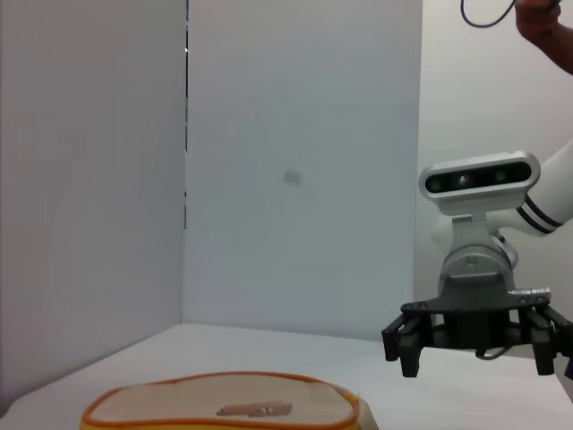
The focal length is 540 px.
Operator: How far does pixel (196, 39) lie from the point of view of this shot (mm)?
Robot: around 962 millimetres
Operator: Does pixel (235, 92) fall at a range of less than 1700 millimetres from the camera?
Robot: yep
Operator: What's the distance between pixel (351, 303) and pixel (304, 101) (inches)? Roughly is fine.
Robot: around 14 inches
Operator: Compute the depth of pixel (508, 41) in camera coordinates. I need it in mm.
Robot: around 1686 millimetres
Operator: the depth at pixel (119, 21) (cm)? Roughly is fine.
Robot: around 77 centimetres
